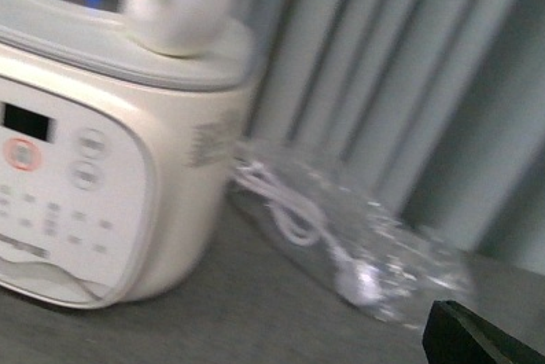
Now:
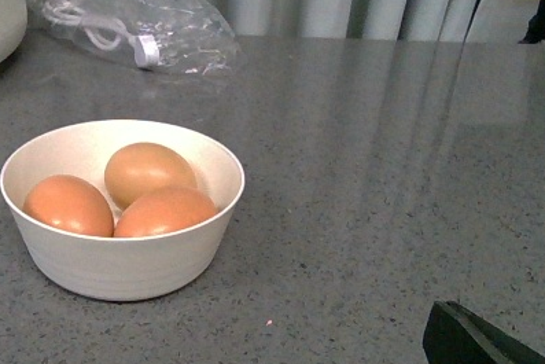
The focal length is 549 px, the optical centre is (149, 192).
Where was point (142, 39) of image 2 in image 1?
[359, 269]
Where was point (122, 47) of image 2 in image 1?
[318, 251]
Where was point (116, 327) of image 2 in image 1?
out of view
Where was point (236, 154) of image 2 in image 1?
out of view
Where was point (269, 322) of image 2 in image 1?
out of view
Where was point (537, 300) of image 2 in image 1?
out of view
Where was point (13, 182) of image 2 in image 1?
out of view
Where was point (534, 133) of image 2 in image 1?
out of view
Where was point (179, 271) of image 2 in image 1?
out of view
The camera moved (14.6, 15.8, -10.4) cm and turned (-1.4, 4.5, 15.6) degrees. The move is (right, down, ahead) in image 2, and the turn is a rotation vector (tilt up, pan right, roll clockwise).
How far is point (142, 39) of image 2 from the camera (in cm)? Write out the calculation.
Match in image 1: (359, 269)
Lens distortion: small
Corrected for the turn = (359, 269) rotated by (1.4, -4.5, -15.6) degrees = (322, 202)
Disparity in x = 322 − 142 = 180 px
Pixels from centre = 322 − 149 = 173 px
Depth = (focal length × move right − pixels from centre × move ahead) / disparity = (549 × 14.6 − 173 × (-10.4)) / 180 = (8015.4 − (-1799.2)) / 180 = 9814.6 / 180 = 54.5 cm
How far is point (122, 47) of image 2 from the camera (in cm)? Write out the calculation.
Match in image 1: (318, 251)
Lens distortion: small
Corrected for the turn = (318, 251) rotated by (1.4, -4.5, -15.6) degrees = (280, 196)
Disparity in x = 280 − 122 = 158 px
Pixels from centre = 280 − 149 = 131 px
Depth = (focal length × move right − pixels from centre × move ahead) / disparity = (549 × 14.6 − 131 × (-10.4)) / 158 = (8015.4 − (-1362.4)) / 158 = 9377.8 / 158 = 59.4 cm
